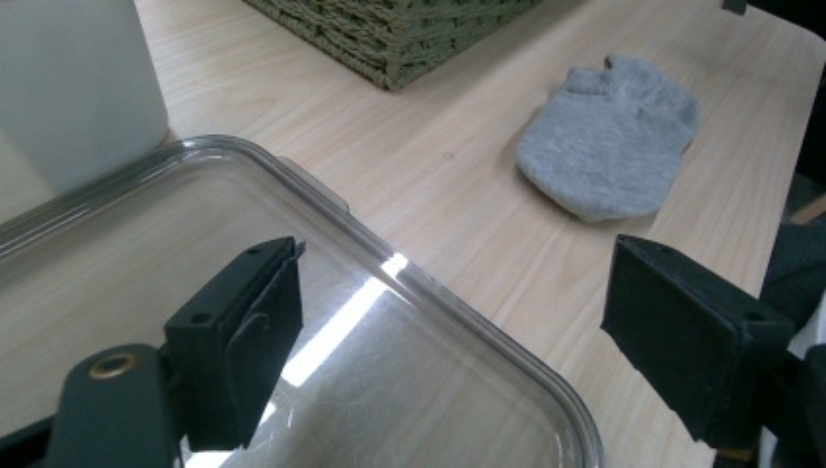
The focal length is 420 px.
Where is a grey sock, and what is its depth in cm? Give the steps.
Location: (608, 133)
Endpoints: (556, 97), (670, 183)
Span in the image = √((670 - 556)² + (183 - 97)²) = 143 px
Actual span ≈ 7.9 cm
Depth = focal length × actual span / span in the image = 420 × 7.9 / 143 = 23.2 cm
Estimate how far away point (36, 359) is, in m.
0.128
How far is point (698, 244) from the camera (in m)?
0.203
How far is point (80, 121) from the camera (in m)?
0.146
